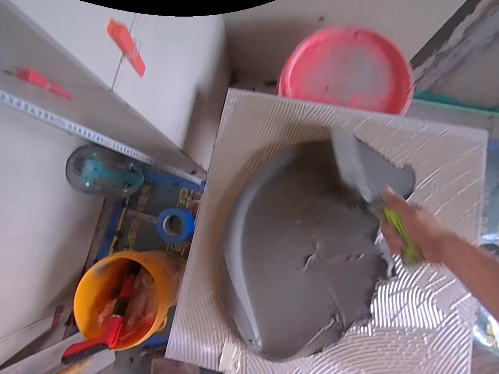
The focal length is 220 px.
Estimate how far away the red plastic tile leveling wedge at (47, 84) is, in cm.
34.5
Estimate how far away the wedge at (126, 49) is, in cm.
33.5
